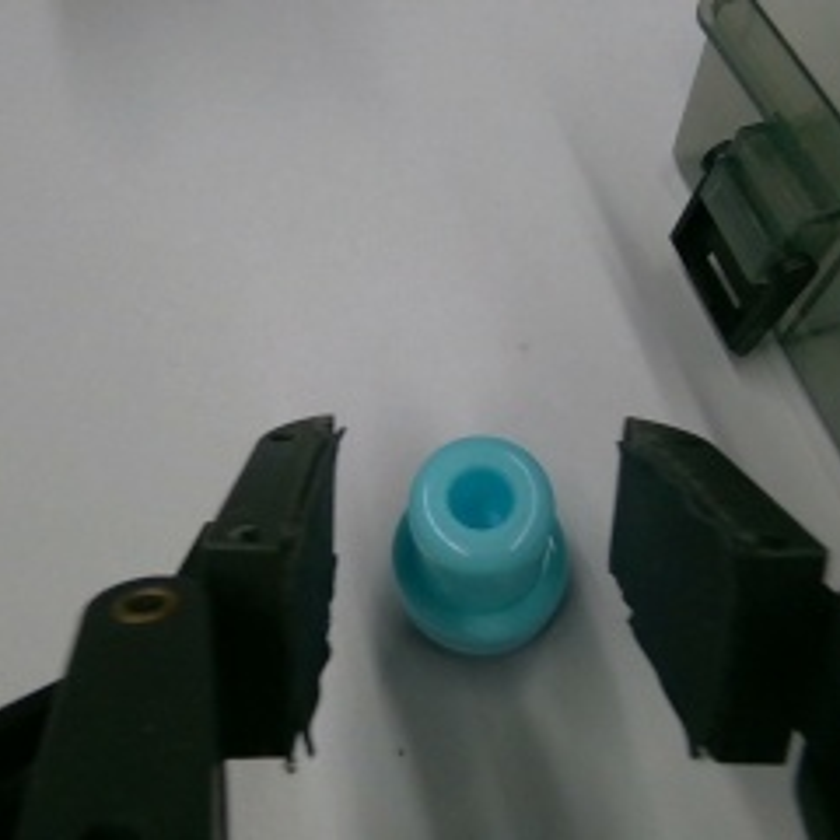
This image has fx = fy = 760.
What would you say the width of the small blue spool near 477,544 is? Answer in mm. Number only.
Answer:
25
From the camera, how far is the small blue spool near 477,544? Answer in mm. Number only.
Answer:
88
